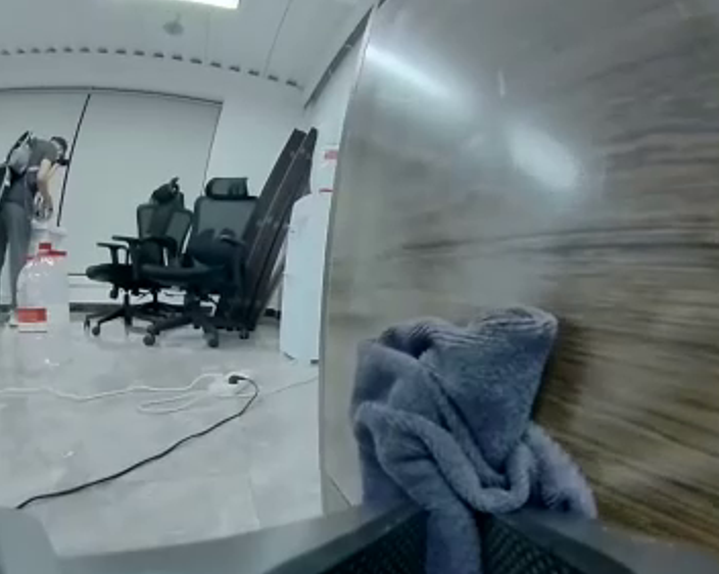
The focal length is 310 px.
the spot at (468,434) depth value - 3.3 in
the spot at (554,427) / the spot at (452,417) distance - 1.3 in
the spot at (568,133) vs the spot at (231,317) nearer - The spot at (568,133)
the cloth at (454,407) camera range - 3.5 in
3D dist the cloth at (454,407) to the spot at (568,133) - 3.6 in
camera proximity the spot at (648,501) vs the spot at (554,427) - The spot at (648,501)
depth reading for the spot at (452,417) - 3.4 in
